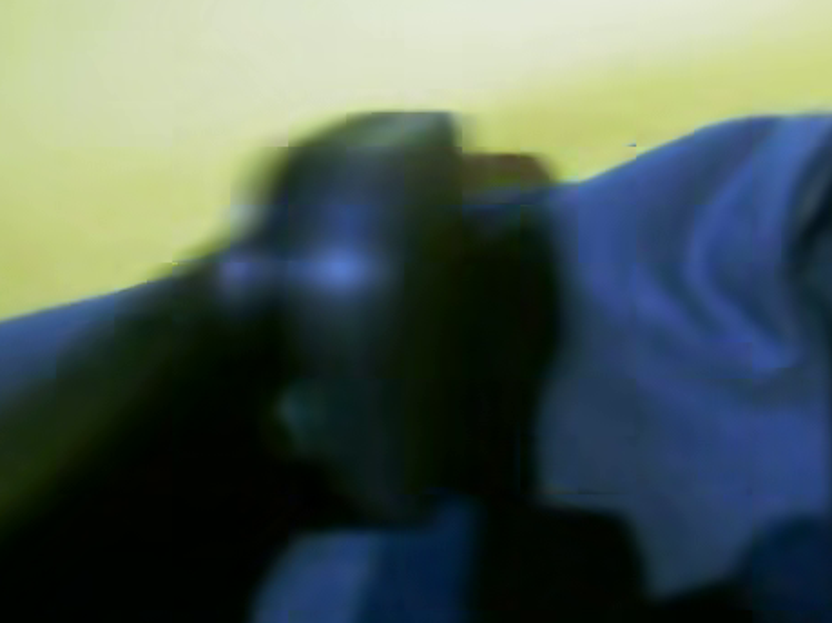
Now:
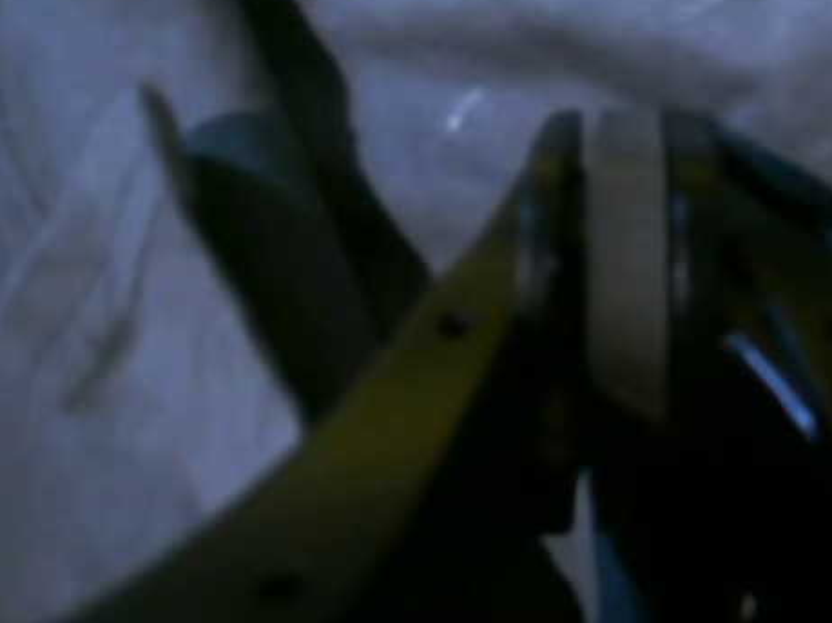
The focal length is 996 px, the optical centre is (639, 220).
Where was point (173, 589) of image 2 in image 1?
on the gripper
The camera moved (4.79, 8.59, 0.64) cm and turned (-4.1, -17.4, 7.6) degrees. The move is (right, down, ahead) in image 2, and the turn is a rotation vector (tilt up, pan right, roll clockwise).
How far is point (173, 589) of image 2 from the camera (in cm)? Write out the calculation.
Same point in image 1: it moves with the camera, so can't triangulate
Depth by eye ≈ 5.6 cm
